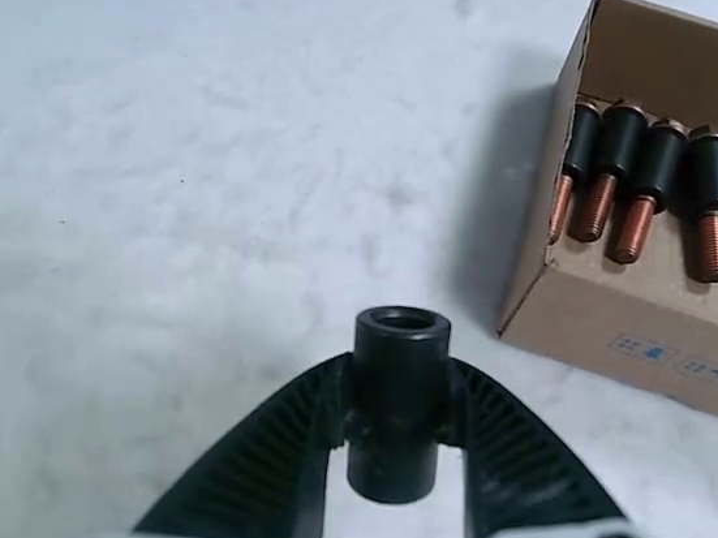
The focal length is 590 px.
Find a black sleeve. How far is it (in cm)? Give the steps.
Pixel: (398, 396)
Edge pixels: (404, 306), (404, 503)
Size in pixels = 503 − 306 = 197 px
Real size ≈ 4.4 cm
Depth = focal length × real size ÷ size in pixels = 590 × 4.4 ÷ 197 = 13.2 cm
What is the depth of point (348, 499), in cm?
17.9
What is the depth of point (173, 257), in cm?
21.3
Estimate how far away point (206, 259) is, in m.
0.214
